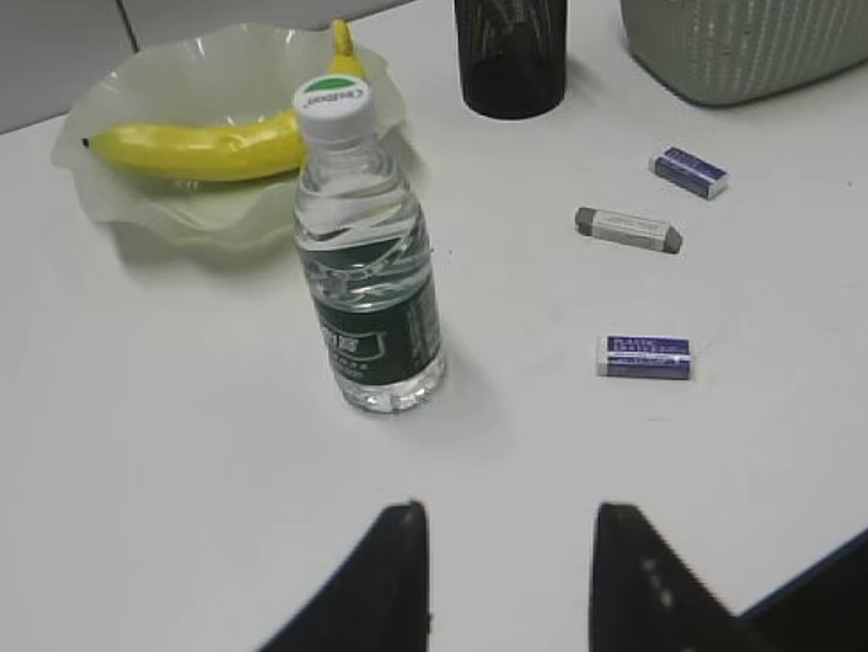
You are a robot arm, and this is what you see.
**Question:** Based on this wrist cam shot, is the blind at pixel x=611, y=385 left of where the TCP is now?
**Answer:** No blind in view

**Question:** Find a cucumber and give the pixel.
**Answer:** Not in frame

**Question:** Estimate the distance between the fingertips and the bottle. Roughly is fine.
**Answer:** Around 255 mm

